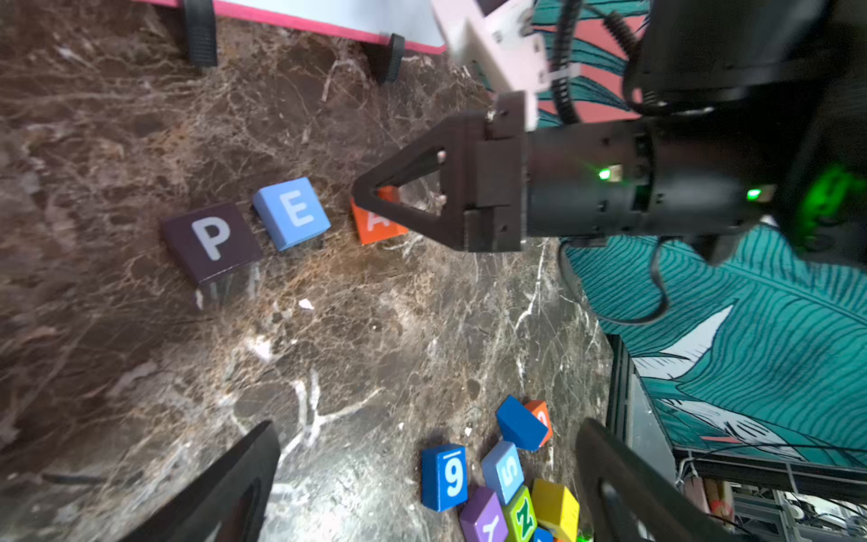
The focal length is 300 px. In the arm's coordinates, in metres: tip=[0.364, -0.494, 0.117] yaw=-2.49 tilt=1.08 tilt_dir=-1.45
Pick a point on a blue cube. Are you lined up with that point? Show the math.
Blue cube: at (287, 204)
Going straight down, the gripper lands at: (303, 421)
Error right in the picture ≈ -0.032 m
Error up in the picture ≈ 0.100 m
Picture right, in the arm's axes = (cos(yaw), sin(yaw)) = (cos(-2.49), sin(-2.49)) = (-0.795, -0.606)
Picture up, in the arm's axes = (-sin(yaw), cos(yaw)) = (0.606, -0.795)
Move = error right × picture right + error up × picture up = -0.032 × (-0.795, -0.606) + 0.100 × (0.606, -0.795) = (0.086, -0.060) m
New position = tip + move = (0.364, -0.494) + (0.086, -0.060) = (0.450, -0.554) m
Length of the move = √(0.086² + (-0.060)²) = 0.105 m
Lined up (within 0.02 m)? 0.105 ≥ 0.02, so no
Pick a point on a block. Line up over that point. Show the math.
Block: at (444, 460)
Going straight down, the gripper lands at: (303, 421)
Error right in the picture ≈ 0.090 m
Error up in the picture ≈ -0.024 m
Picture right, in the arm's axes = (cos(yaw), sin(yaw)) = (cos(-2.49), sin(-2.49)) = (-0.795, -0.606)
Picture up, in the arm's axes = (-sin(yaw), cos(yaw)) = (0.606, -0.795)
Move = error right × picture right + error up × picture up = 0.090 × (-0.795, -0.606) + (-0.024) × (0.606, -0.795) = (-0.086, -0.035) m
New position = tip + move = (0.364, -0.494) + (-0.086, -0.035) = (0.278, -0.529) m
Length of the move = √((-0.086)² + (-0.035)²) = 0.093 m
Lined up already (within 0.02 m)? 0.093 ≥ 0.02, so no
